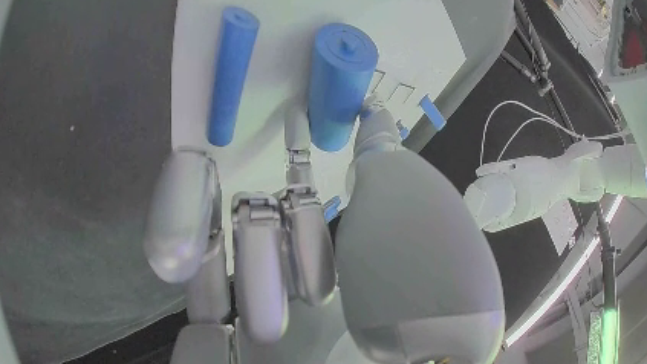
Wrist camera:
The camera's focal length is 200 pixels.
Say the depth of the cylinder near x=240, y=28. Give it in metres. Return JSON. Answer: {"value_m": 0.06}
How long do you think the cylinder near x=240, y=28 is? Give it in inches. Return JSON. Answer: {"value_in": 2}
